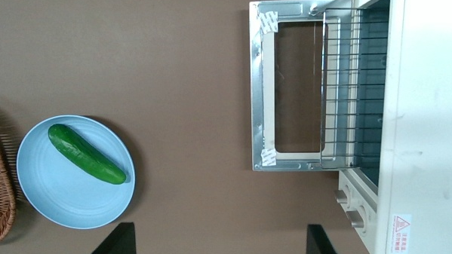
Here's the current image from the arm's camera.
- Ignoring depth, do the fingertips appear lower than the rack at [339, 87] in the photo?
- yes
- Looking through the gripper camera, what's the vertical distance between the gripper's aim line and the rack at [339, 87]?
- 0.073 m up
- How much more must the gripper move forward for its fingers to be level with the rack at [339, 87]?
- 0.333 m
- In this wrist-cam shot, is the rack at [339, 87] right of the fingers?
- yes
